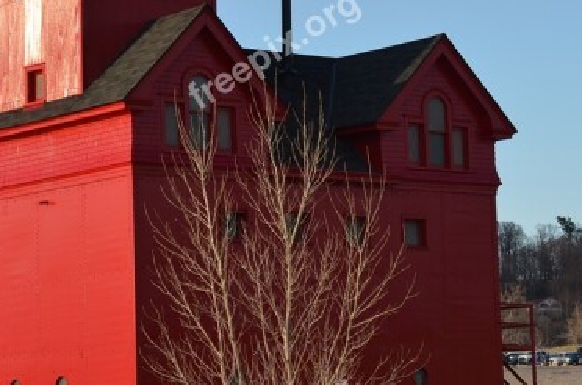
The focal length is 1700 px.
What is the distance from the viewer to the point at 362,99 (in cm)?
3686

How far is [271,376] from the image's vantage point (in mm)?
24793

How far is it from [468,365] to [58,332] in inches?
354

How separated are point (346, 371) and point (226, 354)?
2.39 m

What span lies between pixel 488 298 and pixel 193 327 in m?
8.94

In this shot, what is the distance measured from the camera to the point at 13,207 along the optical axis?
34701 millimetres

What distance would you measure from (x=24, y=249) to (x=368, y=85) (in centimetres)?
845

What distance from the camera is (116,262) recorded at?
31933 mm

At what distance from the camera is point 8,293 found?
3463 cm

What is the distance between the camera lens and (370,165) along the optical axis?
1394 inches

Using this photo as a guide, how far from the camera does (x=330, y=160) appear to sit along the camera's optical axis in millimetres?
35096

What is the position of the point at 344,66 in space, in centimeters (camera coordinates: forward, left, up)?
(3895, -124, 290)

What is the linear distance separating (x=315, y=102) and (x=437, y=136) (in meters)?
2.81

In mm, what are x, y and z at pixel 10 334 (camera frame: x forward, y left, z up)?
(34514, 5671, -2853)

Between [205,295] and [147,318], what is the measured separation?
4.35ft

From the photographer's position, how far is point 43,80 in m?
35.1

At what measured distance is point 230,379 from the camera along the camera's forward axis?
2710cm

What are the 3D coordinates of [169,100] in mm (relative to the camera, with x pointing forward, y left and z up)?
(32488, 2324, 1754)
